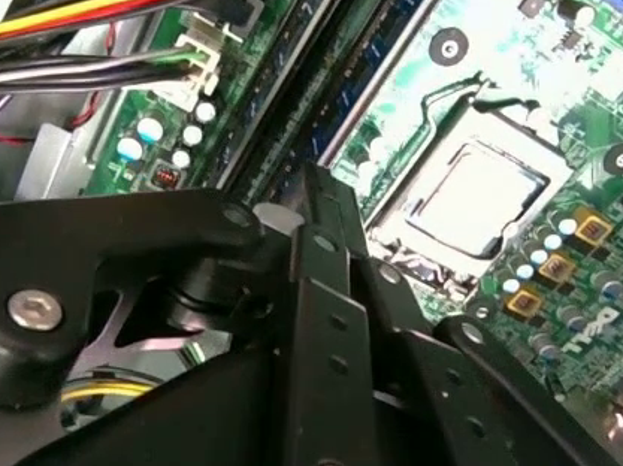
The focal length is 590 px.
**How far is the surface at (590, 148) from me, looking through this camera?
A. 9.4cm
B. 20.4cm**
B

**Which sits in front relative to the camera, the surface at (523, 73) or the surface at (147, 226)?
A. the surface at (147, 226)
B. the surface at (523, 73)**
A

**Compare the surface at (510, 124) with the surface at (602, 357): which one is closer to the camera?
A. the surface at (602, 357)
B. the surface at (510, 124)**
B

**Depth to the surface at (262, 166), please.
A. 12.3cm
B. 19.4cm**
B

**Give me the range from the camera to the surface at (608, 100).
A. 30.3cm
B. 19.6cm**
B

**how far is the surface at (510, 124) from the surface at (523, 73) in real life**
1.6cm

